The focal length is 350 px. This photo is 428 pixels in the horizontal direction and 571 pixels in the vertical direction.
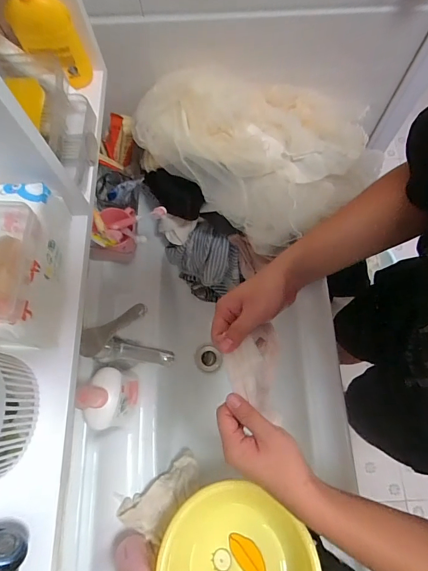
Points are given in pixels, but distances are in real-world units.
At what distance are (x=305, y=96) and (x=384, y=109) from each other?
161mm

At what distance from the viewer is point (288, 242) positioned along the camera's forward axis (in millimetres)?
597

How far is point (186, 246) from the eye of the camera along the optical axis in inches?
29.09

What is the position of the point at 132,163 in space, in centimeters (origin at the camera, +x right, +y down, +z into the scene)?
(-16.2, -24.5, 68.9)

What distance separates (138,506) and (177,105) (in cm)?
66.5

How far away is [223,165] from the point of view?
550mm

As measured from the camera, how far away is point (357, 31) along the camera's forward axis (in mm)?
509

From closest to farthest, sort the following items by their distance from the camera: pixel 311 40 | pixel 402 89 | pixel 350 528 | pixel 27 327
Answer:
pixel 27 327, pixel 350 528, pixel 311 40, pixel 402 89

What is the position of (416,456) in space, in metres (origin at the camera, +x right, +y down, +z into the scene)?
(0.388, 0.325, 0.690)

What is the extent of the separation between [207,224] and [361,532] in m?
0.522

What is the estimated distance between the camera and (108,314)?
2.410ft

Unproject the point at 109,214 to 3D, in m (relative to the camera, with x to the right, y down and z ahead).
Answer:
(-0.199, -0.136, 0.660)

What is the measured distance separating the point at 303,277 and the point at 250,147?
23.4 centimetres

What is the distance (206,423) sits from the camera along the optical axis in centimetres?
76.7

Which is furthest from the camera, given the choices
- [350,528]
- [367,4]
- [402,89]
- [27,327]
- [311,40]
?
[402,89]

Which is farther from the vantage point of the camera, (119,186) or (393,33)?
(119,186)

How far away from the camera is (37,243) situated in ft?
1.036

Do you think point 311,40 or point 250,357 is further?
point 311,40

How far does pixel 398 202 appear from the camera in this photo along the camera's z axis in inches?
16.39

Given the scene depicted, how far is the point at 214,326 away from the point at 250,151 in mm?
288

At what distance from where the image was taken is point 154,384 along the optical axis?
0.730 meters

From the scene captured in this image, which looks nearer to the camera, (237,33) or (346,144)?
(237,33)

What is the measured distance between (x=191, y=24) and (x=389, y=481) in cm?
147.2
